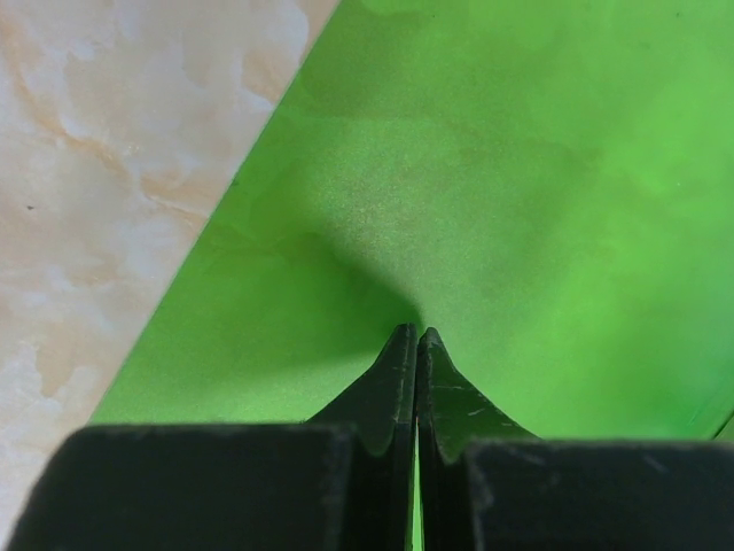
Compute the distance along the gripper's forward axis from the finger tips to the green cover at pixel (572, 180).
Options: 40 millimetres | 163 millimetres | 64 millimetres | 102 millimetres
40 millimetres
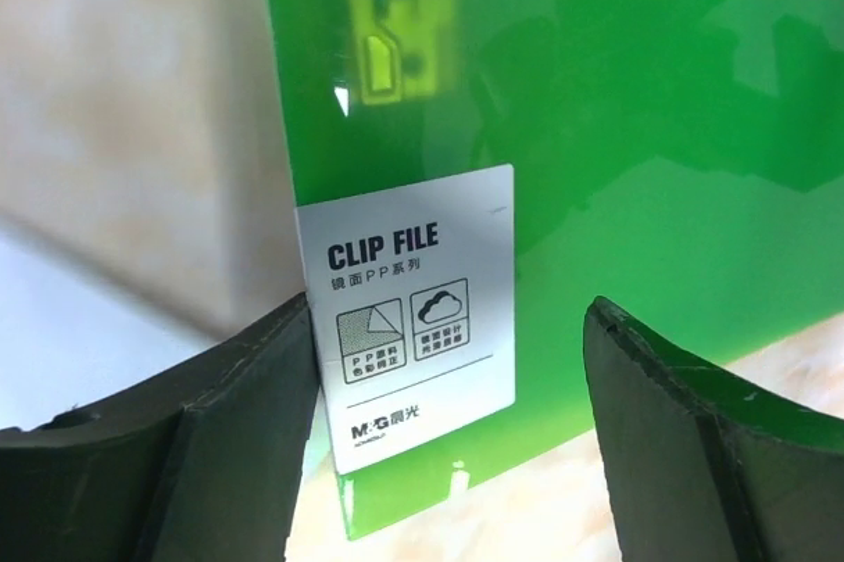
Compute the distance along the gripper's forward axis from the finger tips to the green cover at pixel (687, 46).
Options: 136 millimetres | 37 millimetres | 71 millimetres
71 millimetres
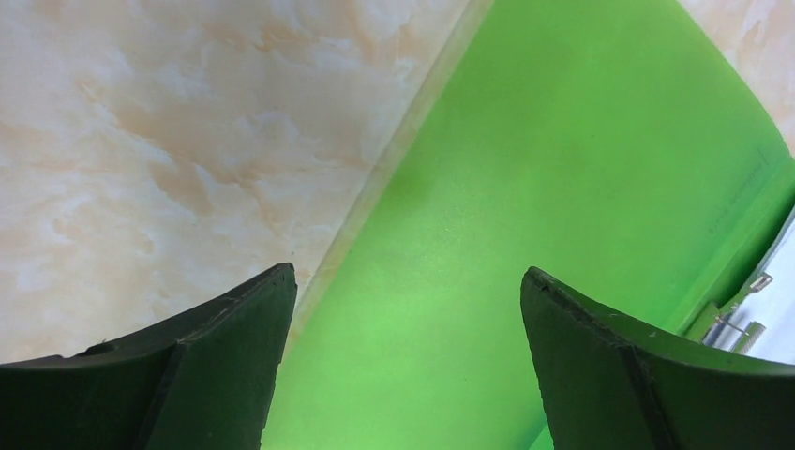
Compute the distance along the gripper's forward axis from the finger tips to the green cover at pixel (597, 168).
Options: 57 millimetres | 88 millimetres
88 millimetres
